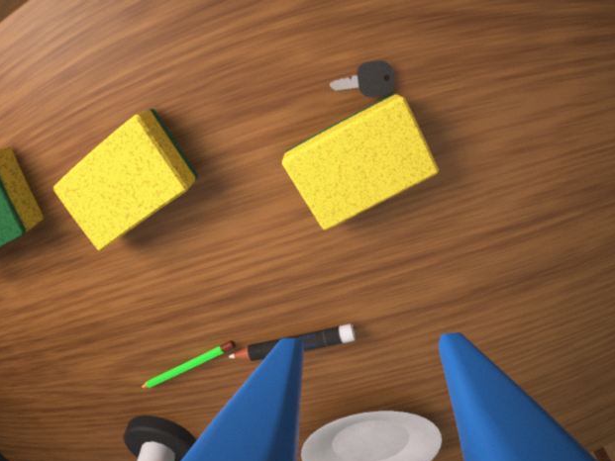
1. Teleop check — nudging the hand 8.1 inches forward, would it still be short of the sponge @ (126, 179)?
nope
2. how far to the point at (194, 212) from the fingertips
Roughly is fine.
8 inches
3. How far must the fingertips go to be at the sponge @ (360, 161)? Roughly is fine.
6 inches
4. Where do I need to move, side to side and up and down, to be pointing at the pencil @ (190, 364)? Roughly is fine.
6 inches to the left, 7 inches down
